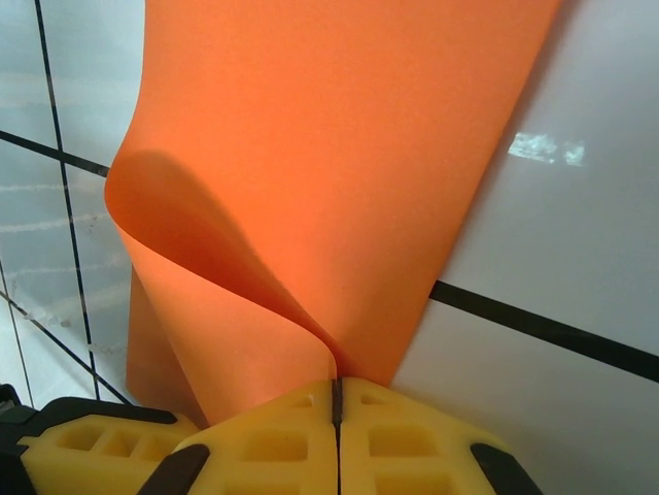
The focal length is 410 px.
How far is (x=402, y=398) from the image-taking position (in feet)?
0.26

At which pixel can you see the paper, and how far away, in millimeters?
(330, 155), 78 millimeters

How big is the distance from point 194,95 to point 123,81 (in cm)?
3.8

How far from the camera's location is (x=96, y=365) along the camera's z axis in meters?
0.18

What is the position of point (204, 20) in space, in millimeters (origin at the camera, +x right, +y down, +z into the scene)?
(-27, -49, 86)

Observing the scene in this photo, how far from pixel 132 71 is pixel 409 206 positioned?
0.09 meters

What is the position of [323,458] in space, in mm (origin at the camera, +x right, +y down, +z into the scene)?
(-1, 31, 60)

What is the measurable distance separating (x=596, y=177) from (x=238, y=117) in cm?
6.8

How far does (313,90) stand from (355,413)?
60 millimetres

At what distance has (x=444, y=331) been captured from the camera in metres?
0.08

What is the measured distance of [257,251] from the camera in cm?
9.4

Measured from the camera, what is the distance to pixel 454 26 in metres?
0.06

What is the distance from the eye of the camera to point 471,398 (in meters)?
0.08

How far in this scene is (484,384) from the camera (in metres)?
0.07

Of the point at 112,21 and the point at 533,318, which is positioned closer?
the point at 533,318

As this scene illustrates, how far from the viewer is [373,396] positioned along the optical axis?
0.263 ft

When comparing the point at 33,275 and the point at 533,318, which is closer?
the point at 533,318

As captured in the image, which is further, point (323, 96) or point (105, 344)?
point (105, 344)
